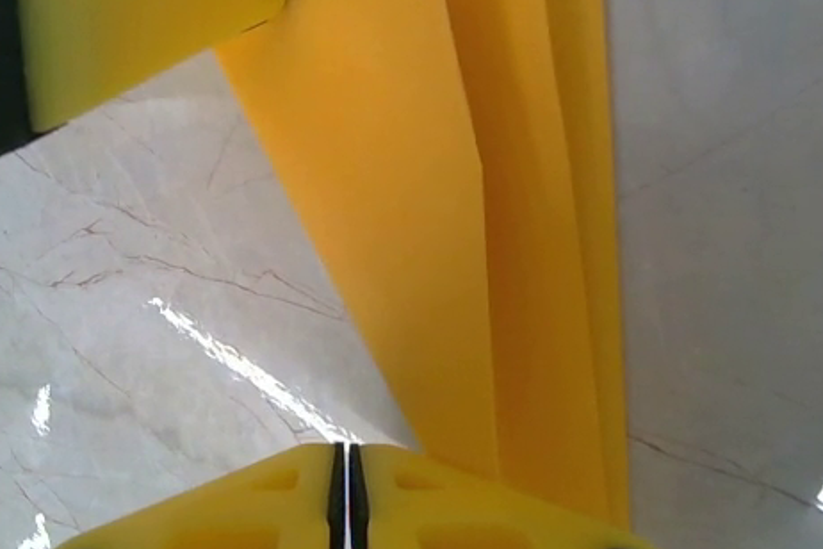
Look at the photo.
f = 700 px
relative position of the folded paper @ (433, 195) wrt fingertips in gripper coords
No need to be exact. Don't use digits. Right: one centimetre, up: four centimetres, forward: one centimetre
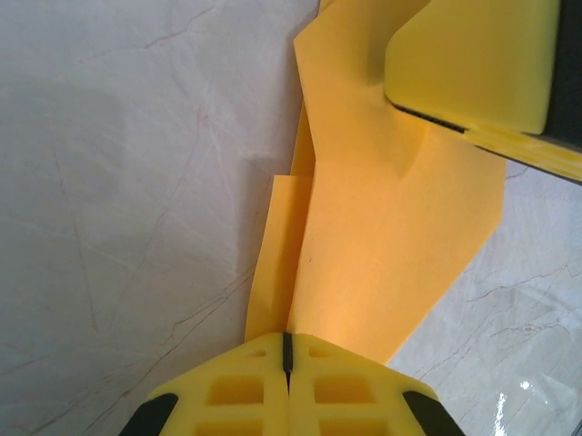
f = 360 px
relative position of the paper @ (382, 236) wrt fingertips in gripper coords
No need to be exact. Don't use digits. Right: three centimetres, up: two centimetres, forward: three centimetres
